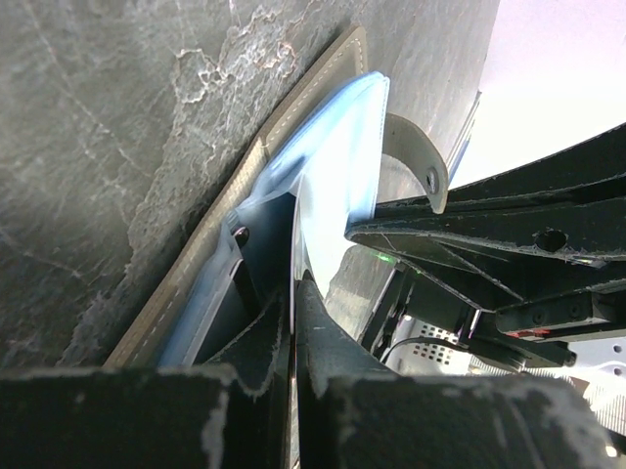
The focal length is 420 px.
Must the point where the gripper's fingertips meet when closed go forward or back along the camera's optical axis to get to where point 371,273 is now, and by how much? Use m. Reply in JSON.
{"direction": "forward", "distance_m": 0.156}

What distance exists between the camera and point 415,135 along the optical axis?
0.531ft

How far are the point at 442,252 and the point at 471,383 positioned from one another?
0.16 metres

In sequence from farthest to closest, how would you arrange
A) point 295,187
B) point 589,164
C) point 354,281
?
point 354,281
point 589,164
point 295,187

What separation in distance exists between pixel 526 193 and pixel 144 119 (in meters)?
0.13

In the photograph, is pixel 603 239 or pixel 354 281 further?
pixel 354 281

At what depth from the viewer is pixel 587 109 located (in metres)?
0.53

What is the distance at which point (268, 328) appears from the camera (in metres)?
0.10

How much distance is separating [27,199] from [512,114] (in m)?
0.62

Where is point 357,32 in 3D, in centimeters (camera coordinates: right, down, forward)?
(1.5, -6.7, 14.0)

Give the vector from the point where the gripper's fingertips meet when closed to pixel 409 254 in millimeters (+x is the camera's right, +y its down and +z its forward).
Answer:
(50, -10, 44)

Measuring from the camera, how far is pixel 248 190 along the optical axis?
112mm

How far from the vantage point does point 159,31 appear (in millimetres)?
72

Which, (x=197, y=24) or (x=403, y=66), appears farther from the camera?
(x=403, y=66)

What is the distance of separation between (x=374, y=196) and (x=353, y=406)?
0.466 feet

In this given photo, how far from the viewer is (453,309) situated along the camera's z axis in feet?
1.32

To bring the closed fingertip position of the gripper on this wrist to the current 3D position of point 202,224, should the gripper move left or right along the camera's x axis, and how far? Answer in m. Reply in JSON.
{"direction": "left", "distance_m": 0.019}

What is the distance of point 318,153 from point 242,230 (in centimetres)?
3.5

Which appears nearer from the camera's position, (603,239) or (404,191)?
(603,239)

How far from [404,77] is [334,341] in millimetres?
169

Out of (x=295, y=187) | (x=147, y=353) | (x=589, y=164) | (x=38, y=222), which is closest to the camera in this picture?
(x=38, y=222)

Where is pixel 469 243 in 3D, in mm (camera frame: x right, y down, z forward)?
(63, 4, 171)

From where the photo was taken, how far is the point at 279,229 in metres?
0.12

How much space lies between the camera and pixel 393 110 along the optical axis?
0.22 m

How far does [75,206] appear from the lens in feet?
0.22

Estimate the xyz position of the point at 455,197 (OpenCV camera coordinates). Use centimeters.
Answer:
(5.6, -1.4, 16.7)

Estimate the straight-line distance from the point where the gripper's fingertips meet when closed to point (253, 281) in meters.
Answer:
0.03
